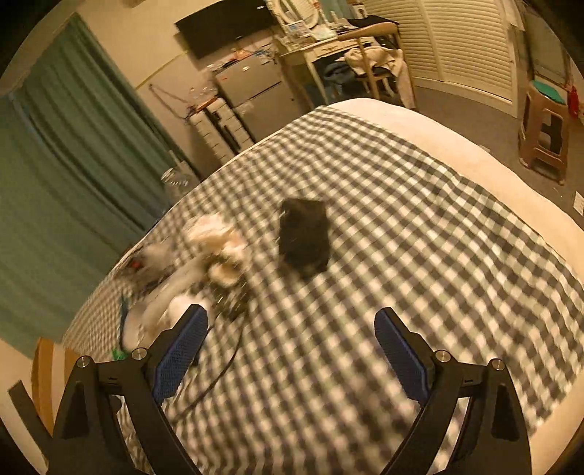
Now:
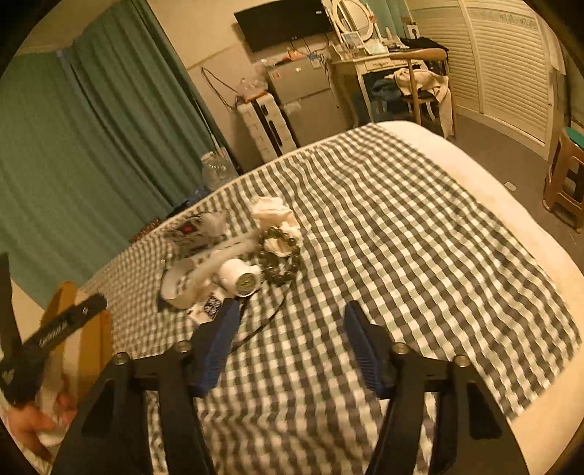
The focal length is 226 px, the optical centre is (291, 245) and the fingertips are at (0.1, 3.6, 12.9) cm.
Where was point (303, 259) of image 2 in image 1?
[252, 285]
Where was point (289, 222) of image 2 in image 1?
[233, 242]
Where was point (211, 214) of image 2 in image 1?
[155, 245]
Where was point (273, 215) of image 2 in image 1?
[212, 238]
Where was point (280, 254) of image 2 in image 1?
[227, 282]
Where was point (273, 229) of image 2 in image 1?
[214, 255]
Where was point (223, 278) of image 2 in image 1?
[173, 317]
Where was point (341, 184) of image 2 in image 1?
[290, 182]
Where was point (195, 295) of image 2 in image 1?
[151, 337]
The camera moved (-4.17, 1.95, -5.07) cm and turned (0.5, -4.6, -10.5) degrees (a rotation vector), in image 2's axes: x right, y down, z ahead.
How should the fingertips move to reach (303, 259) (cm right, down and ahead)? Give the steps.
In image 1: (252, 285)
Lens distortion: small
With the camera's turn undone = (252, 285) rotated by (-0.5, 4.6, 10.5) degrees = (264, 280)
Disparity in x = 264 - 303 = -39 px
Pixels from centre = 264 - 291 = -27 px
Depth = (focal length * move right - pixels from centre * move ahead) / disparity = (226 * (-4.17) - (-27) * (-5.07)) / (-39) = (-942.42 - 136.89) / (-39) = -1079.31 / (-39) = 27.7 cm
Right of the camera = (x - centre x) * depth / focal length = (303 - 291) * 27.7 / 226 = 1.5 cm
Down from the camera = (y - centre y) * depth / focal length = (259 - 245) * 27.7 / 226 = 1.7 cm
Offset = (right, down, depth) - fingertips = (1.5, 1.7, 27.7) - (0.1, 3.6, 12.9) = (1.4, -1.9, 14.8) cm
Between the fingers? no
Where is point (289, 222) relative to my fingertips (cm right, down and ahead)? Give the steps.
In image 1: (233, 242)
Lens distortion: small
With the camera's turn undone = (233, 242) rotated by (-0.5, 4.6, 10.5) degrees = (253, 235)
Disparity in x = 253 - 289 = -36 px
Pixels from centre = 253 - 291 = -38 px
Depth = (focal length * move right - pixels from centre * move ahead) / disparity = (226 * (-4.17) - (-38) * (-5.07)) / (-36) = (-942.42 - 192.66) / (-36) = -1135.08 / (-36) = 31.5 cm
Right of the camera = (x - centre x) * depth / focal length = (289 - 291) * 31.5 / 226 = -0.3 cm
Down from the camera = (y - centre y) * depth / focal length = (222 - 245) * 31.5 / 226 = -3.2 cm
Offset = (right, down, depth) - fingertips = (-0.3, -3.2, 31.5) - (0.1, 3.6, 12.9) = (-0.4, -6.8, 18.6) cm
Between the fingers? no
